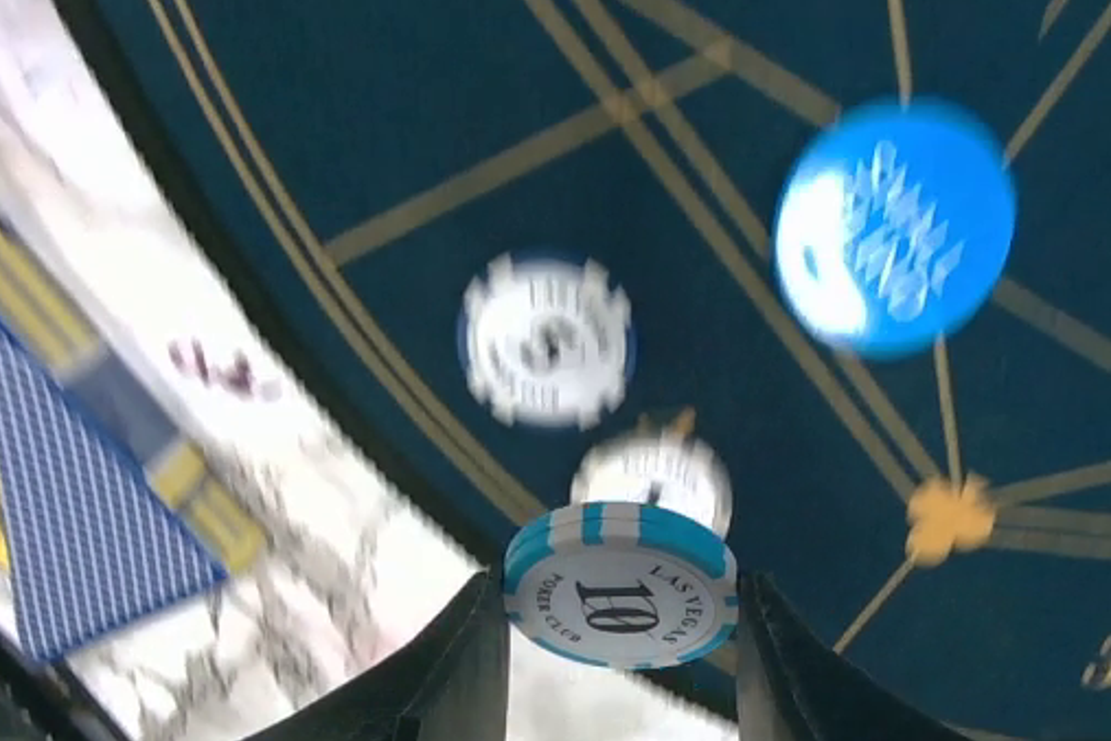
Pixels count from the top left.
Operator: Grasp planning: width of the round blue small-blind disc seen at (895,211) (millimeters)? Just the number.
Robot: 50
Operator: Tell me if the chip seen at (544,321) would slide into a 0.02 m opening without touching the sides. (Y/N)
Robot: N
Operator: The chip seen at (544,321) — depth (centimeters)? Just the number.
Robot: 18.9
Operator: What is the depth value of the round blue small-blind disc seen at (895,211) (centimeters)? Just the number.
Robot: 17.5
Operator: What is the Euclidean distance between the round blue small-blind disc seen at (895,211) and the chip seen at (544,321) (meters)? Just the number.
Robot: 0.077
